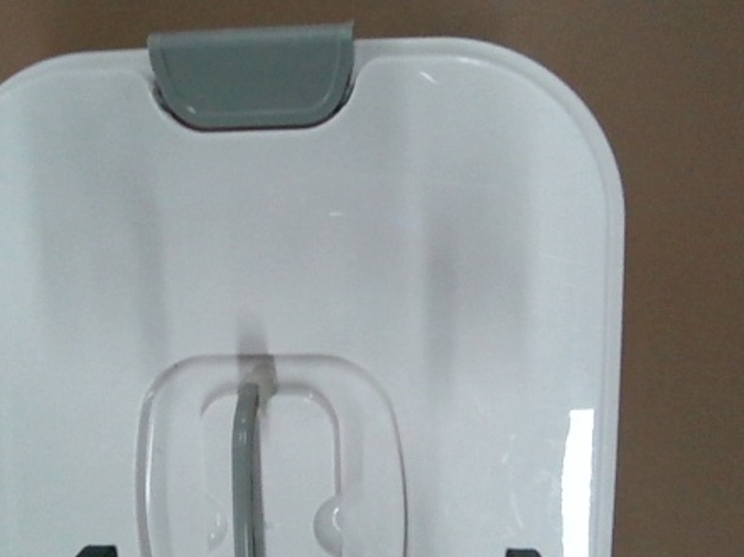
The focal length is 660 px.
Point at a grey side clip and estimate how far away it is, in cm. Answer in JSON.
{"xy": [240, 76], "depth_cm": 19.7}
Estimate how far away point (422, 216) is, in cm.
20.5
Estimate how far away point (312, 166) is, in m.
0.204
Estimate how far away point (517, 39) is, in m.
0.336
